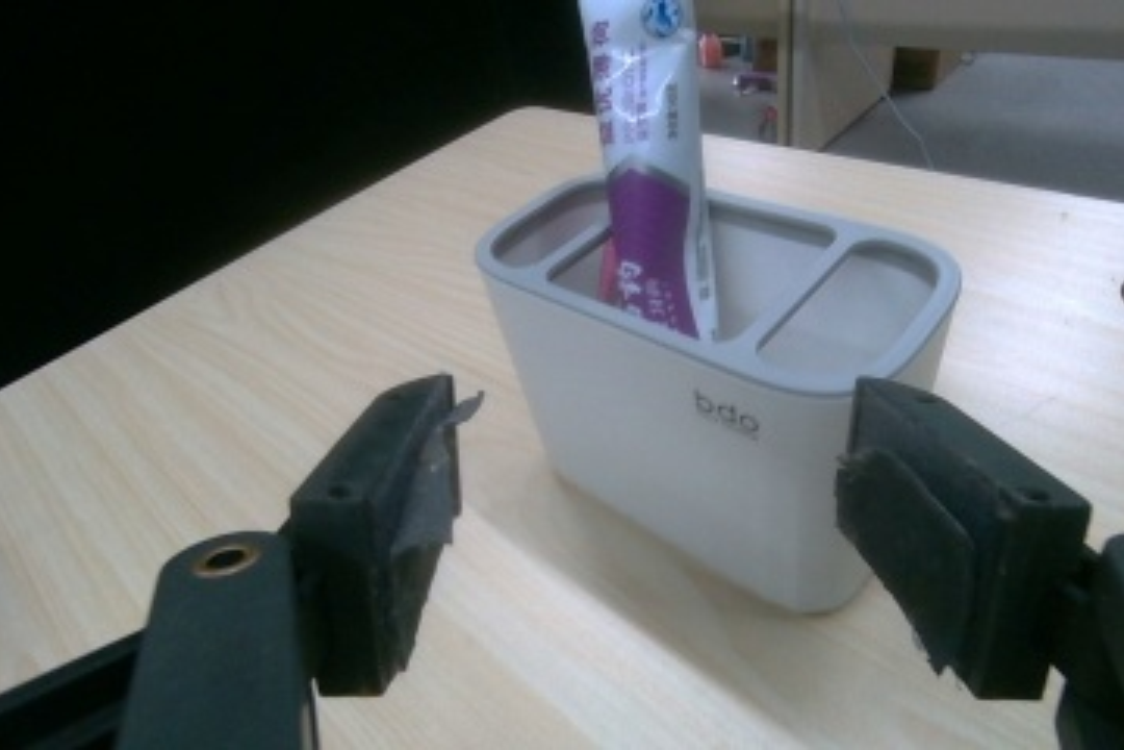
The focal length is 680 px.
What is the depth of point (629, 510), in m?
0.28
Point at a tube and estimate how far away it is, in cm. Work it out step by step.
Location: (647, 173)
Edge pixels: (607, 172), (700, 166)
Size in the image = √((700 - 607)² + (172 - 166)²) = 93 px
True size ≈ 3.1 cm
Depth = focal length × true size / size in the image = 680 × 3.1 / 93 = 22.7 cm
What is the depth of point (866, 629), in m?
0.23
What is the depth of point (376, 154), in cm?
79.5
